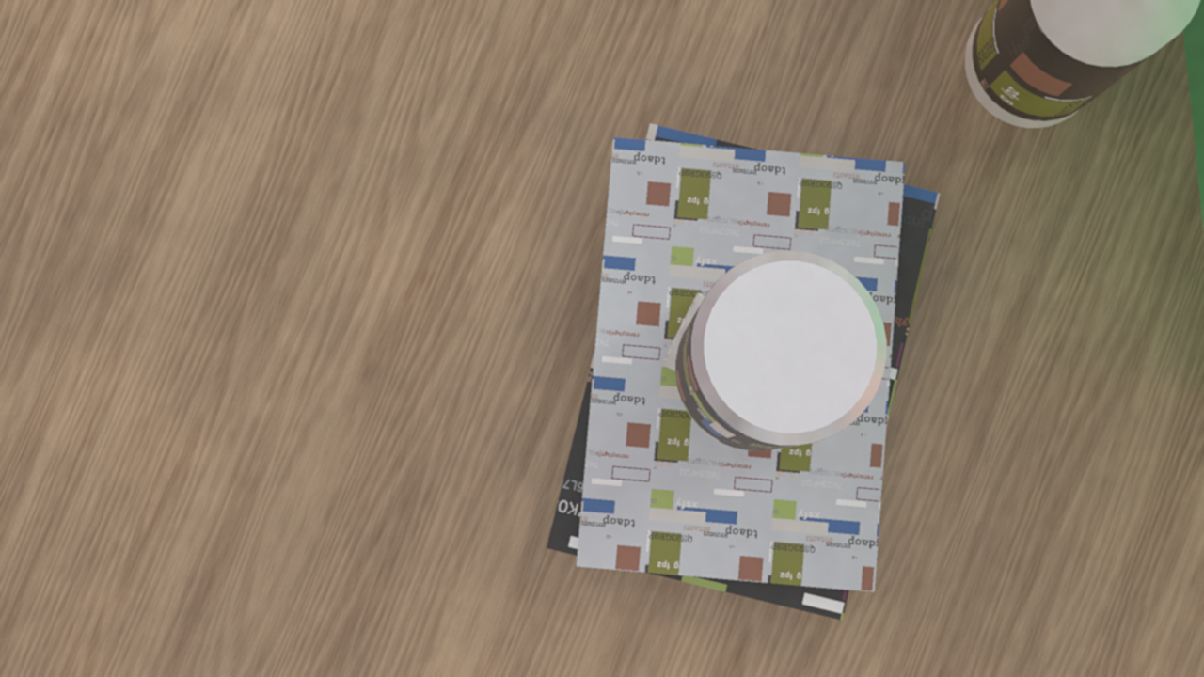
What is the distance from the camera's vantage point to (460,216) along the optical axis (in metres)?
0.753

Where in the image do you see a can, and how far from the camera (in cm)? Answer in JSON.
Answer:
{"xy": [781, 353], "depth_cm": 56.2}

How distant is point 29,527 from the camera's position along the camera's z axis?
2.431 feet

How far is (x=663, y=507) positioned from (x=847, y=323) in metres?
0.175

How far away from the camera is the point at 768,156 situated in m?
0.722

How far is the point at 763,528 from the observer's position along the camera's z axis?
709 millimetres

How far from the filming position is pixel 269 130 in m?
0.756

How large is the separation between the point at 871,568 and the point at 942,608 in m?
0.053

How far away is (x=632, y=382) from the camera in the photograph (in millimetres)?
714

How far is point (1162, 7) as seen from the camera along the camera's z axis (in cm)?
60.4

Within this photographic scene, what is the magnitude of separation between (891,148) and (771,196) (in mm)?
72

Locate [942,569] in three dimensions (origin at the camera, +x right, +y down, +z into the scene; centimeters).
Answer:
(15.0, 10.2, 74.1)

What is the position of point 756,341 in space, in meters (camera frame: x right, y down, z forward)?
(0.052, 0.001, 0.562)

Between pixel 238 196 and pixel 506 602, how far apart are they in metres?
0.217

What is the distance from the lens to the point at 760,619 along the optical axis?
73.9cm
